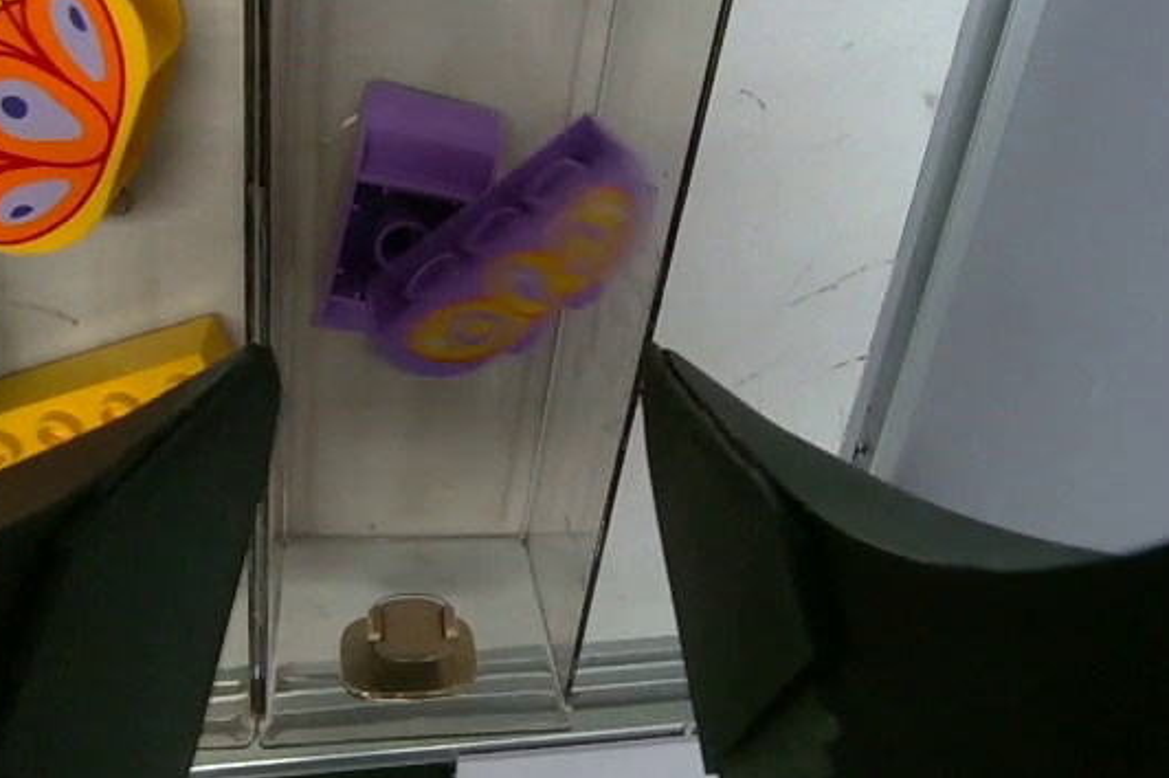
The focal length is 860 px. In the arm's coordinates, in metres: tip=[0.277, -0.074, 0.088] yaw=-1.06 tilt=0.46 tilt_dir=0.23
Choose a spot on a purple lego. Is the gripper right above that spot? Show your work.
Purple lego: pixel (530, 251)
Going straight down, the gripper lands at: (438, 253)
Offset right in the image ≈ 0.020 m
Offset up in the image ≈ 0.001 m
Image right, in the arm's axes = (cos(yaw), sin(yaw)) = (cos(-1.06), sin(-1.06)) = (0.489, -0.872)
Image up, in the arm's axes = (-sin(yaw), cos(yaw)) = (0.872, 0.489)
Move = offset right × image right + offset up × image up = 0.020 × (0.489, -0.872) + 0.001 × (0.872, 0.489) = (0.011, -0.017) m
New position = tip + move = (0.277, -0.074) + (0.011, -0.017) = (0.288, -0.091) m
Distance to move = √(0.011² + (-0.017)²) = 0.02025 m
Lined up (within 0.02 m)? 0.02025 ≥ 0.02, so no
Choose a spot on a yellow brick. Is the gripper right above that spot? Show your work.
Yellow brick: pixel (23, 412)
Going straight down, the gripper lands at: (438, 253)
Offset right in the image ≈ -0.101 m
Offset up in the image ≈ -0.041 m
Image right, in the arm's axes = (cos(yaw), sin(yaw)) = (cos(-1.06), sin(-1.06)) = (0.489, -0.872)
Image up, in the arm's axes = (-sin(yaw), cos(yaw)) = (0.872, 0.489)
Move = offset right × image right + offset up × image up = -0.101 × (0.489, -0.872) + (-0.041) × (0.872, 0.489) = (-0.085, 0.068) m
New position = tip + move = (0.277, -0.074) + (-0.085, 0.068) = (0.192, -0.006) m
Distance to move = √((-0.085)² + 0.068²) = 0.109 m
Lined up (within 0.02 m)? 0.109 ≥ 0.02, so no
